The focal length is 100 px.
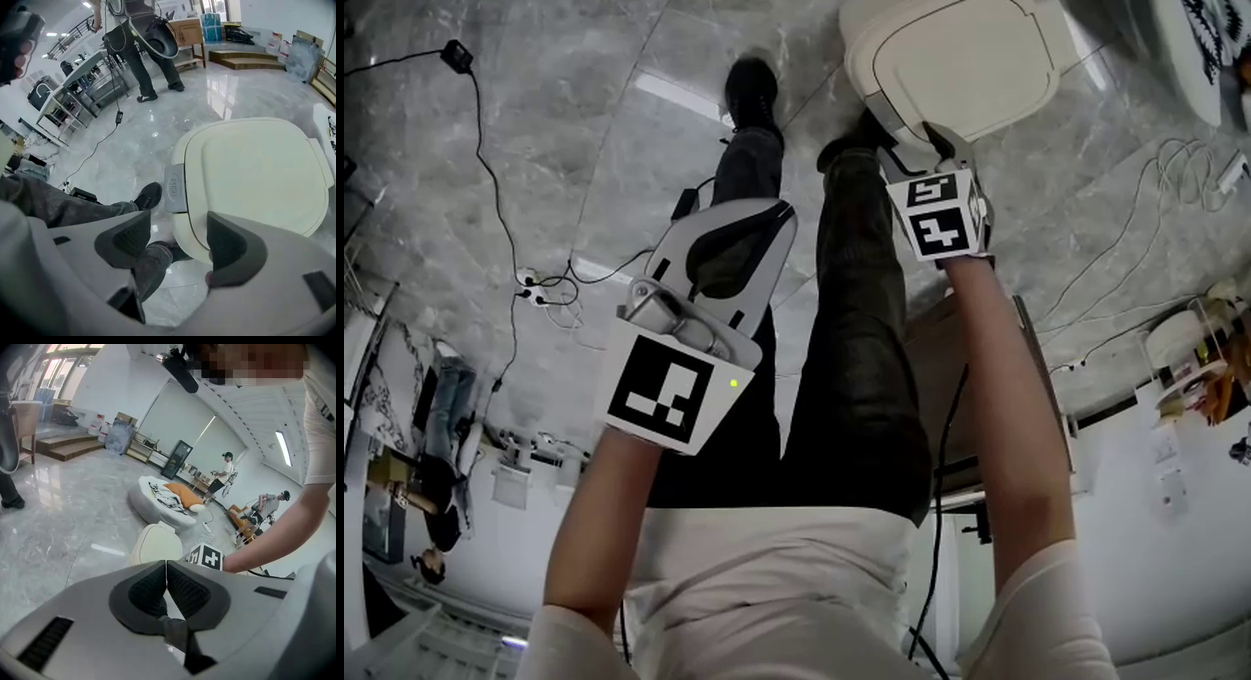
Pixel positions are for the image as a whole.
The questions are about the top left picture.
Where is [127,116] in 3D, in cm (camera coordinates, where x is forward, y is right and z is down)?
(103.4, -47.5, -58.0)

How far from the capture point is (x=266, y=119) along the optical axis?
0.387ft

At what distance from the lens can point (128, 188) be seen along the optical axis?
0.654 meters

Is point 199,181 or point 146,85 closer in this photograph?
point 199,181

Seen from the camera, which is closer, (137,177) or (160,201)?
(160,201)

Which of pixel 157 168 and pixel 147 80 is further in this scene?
pixel 147 80

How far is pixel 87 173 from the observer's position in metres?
0.889

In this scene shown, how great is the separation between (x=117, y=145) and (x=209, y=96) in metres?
0.961

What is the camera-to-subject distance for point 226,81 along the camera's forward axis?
0.789 meters

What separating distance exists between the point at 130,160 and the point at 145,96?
0.786 meters

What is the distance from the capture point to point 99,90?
129.7 cm

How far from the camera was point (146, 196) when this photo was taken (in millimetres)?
515

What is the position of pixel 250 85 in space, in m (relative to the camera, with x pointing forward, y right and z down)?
(0.667, 0.869, -0.901)

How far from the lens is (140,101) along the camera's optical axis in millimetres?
1057

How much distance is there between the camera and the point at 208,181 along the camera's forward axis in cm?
10.9

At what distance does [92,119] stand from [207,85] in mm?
1852

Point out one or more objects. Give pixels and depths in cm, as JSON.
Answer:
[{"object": "grey latch", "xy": [173, 188], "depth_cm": 12.7}]

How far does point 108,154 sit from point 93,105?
47.34 inches
